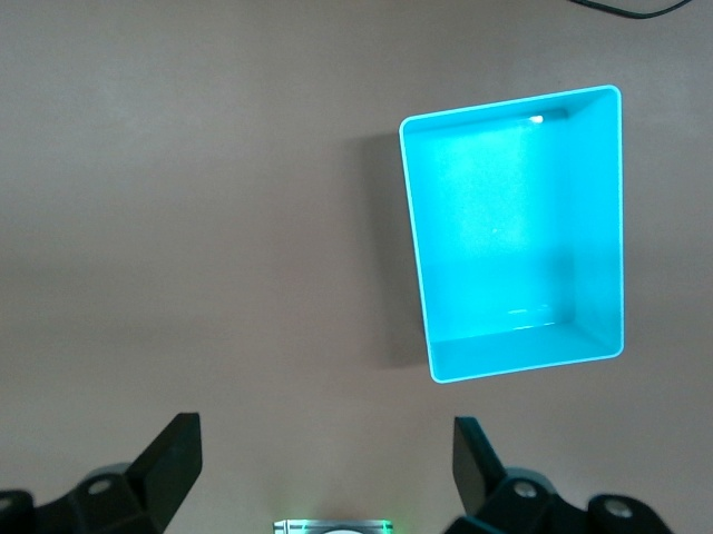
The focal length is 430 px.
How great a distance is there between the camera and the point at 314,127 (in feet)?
1.854

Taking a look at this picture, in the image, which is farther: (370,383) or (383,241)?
(370,383)

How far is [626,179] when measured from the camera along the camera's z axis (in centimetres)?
58.2

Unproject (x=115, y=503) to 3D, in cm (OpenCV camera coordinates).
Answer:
(-5.7, 5.5, 10.0)

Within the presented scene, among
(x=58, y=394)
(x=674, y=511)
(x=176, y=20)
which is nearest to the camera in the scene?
(x=176, y=20)

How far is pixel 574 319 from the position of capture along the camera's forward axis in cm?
61.3

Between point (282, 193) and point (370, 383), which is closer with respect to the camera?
point (282, 193)

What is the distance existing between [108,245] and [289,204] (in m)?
0.261

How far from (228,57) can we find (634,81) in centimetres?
52.4

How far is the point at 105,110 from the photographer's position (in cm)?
55.9

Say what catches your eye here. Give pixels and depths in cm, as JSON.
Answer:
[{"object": "bin", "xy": [501, 245], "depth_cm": 59.6}]

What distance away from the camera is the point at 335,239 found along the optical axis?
598 mm

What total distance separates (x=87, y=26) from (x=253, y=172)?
27.0 centimetres

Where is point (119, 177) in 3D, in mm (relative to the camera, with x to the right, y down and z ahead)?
(-323, -124, 578)

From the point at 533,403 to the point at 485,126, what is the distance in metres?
0.416

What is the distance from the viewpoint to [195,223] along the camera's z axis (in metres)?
0.592

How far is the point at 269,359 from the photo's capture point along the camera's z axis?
0.638 meters

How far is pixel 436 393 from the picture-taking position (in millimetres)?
651
